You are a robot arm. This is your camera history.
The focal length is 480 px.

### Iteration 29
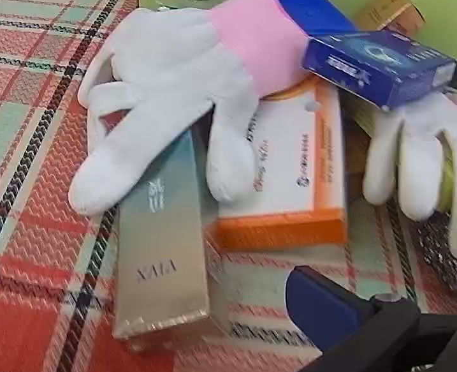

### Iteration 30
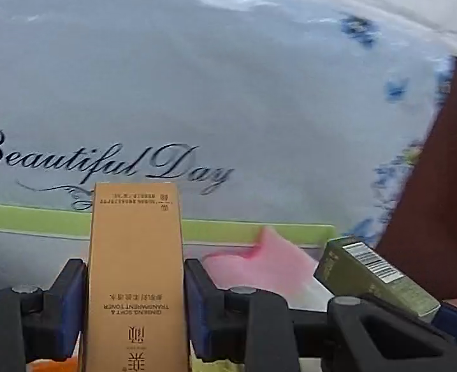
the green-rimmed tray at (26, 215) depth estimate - 28.7 cm.
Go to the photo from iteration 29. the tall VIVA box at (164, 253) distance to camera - 18.0 cm.
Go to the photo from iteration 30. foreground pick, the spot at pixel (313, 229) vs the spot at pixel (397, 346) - The spot at pixel (397, 346).
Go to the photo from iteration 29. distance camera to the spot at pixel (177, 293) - 16.8 cm.
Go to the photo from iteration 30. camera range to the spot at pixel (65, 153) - 27.1 cm.
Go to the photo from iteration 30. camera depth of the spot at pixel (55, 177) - 27.8 cm.
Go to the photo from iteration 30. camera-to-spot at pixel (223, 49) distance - 26.2 cm.
